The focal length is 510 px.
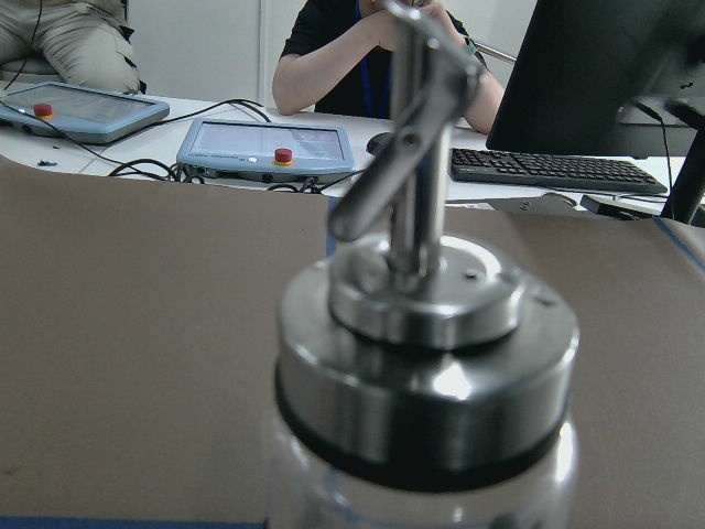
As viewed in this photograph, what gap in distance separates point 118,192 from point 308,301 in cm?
42.8

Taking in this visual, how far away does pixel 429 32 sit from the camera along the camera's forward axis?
0.502 feet

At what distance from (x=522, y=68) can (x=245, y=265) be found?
428 mm

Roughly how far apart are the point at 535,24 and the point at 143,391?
571 millimetres

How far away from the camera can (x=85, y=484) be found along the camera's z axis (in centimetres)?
26.3

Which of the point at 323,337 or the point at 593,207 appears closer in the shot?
the point at 323,337

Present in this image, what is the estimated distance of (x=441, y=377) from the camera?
0.158 m

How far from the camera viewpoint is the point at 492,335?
0.168 metres

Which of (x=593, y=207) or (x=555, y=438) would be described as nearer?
(x=555, y=438)

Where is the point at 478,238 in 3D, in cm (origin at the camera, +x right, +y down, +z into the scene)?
(13.5, -2.6, 55.1)

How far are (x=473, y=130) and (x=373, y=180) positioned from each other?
3.822 ft

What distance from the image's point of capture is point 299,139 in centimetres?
96.1

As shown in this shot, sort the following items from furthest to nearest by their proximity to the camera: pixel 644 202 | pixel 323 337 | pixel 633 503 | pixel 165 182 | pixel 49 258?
pixel 644 202 → pixel 165 182 → pixel 49 258 → pixel 633 503 → pixel 323 337

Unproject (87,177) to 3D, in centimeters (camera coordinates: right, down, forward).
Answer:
(-29.2, -9.3, 55.8)

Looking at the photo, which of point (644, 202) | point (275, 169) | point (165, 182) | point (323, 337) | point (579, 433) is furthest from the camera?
point (644, 202)

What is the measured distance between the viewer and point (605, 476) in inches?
12.05

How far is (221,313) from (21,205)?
0.260 metres

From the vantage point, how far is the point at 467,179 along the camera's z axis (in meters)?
0.956

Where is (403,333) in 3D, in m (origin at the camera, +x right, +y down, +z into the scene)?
(0.016, 0.022, 0.161)

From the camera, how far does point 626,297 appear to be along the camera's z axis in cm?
48.3

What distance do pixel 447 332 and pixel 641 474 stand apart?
0.236 metres

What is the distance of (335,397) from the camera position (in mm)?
161

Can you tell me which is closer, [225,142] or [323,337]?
[323,337]
